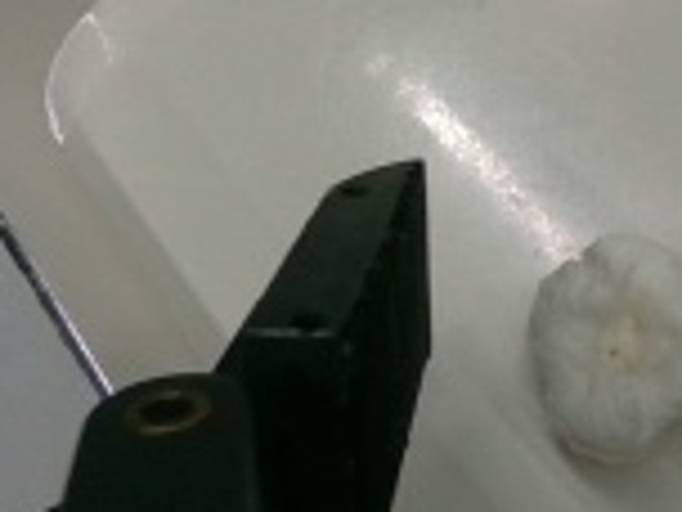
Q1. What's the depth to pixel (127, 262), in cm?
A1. 14.2 cm

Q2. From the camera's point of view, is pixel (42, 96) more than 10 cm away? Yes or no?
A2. yes

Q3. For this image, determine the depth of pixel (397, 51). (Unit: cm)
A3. 14.3 cm

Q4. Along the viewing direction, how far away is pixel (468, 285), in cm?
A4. 12.4 cm

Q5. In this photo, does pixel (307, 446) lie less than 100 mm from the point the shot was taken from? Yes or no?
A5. yes

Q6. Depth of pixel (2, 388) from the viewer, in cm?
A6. 14.2 cm

